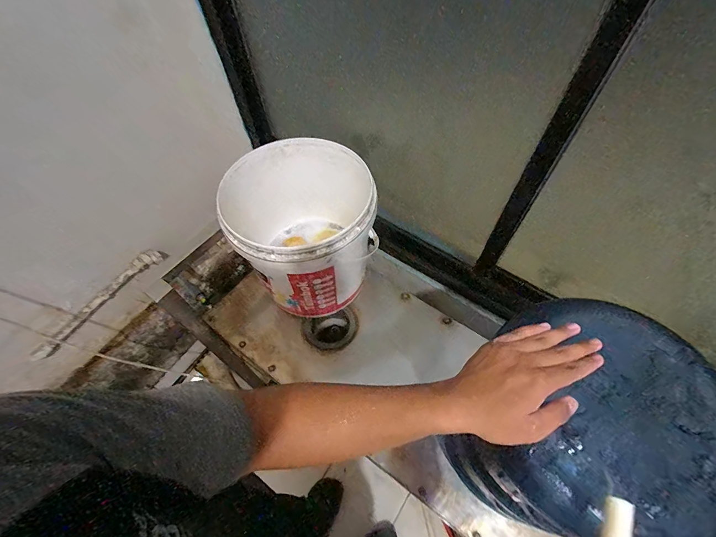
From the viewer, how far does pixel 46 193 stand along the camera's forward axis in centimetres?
64.2

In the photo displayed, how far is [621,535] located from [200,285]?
1322 mm

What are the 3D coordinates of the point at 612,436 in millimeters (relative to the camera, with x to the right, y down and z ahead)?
(462, 304, 613)

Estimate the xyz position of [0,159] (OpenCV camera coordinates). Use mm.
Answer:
(-534, -163, 504)

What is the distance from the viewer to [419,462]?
0.696 metres

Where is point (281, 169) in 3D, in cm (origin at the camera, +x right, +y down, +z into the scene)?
(-17.6, -22.7, 77.8)

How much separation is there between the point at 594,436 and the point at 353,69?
0.844 metres

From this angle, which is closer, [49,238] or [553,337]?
[553,337]

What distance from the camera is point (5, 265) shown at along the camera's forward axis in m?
0.753

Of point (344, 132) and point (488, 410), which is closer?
point (488, 410)

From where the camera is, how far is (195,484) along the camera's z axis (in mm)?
356

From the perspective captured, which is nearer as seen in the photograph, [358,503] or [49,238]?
[49,238]

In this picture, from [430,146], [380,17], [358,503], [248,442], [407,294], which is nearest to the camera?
[248,442]

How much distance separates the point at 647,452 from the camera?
0.570m

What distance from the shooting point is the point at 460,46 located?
66.7 centimetres

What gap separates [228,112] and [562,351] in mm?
834

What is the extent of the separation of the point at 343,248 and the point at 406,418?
0.330m

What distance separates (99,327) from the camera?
1.036m

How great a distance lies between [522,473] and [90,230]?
109.2 cm

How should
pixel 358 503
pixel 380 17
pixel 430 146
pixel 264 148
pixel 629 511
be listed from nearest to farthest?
pixel 629 511 < pixel 380 17 < pixel 264 148 < pixel 430 146 < pixel 358 503

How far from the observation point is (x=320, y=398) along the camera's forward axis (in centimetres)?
39.9

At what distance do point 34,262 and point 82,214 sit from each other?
0.520 feet

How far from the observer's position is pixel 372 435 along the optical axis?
37.6cm
